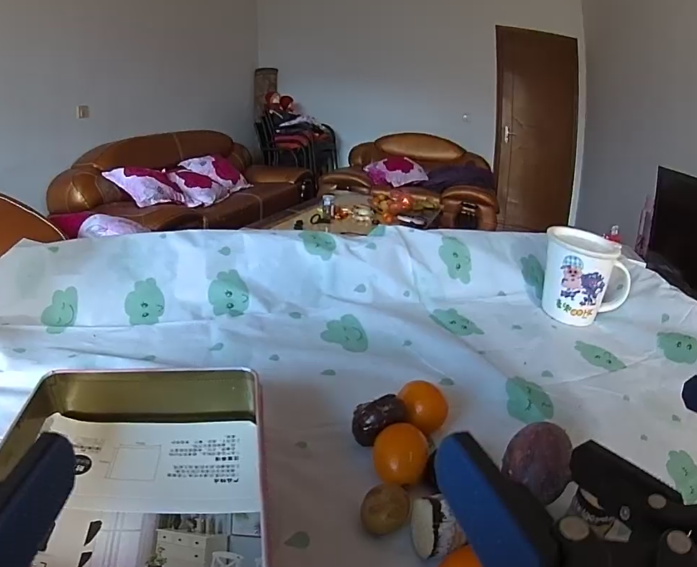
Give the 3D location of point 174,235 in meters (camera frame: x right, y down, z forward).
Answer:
(-0.202, -0.058, 0.482)

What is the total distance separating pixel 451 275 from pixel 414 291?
5.8cm

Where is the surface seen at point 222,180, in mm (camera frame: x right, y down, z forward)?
(-889, -760, 3019)

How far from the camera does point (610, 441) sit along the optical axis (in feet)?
0.935

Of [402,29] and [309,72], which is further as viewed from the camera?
[309,72]

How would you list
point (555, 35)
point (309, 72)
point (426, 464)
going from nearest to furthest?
point (426, 464) < point (555, 35) < point (309, 72)

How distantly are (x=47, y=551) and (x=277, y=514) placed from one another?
0.429 ft

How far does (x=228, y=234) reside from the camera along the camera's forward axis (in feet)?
1.627

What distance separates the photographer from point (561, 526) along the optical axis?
72mm

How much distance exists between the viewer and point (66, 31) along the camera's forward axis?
2093mm

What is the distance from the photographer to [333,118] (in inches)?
174.88

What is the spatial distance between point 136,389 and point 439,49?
4.563 metres

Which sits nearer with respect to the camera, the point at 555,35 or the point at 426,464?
the point at 426,464

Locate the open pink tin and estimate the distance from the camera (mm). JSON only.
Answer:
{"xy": [139, 538], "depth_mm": 181}

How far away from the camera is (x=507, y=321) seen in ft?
1.548

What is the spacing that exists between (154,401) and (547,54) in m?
4.738

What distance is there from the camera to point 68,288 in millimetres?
405

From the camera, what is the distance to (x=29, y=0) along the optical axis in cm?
174.7
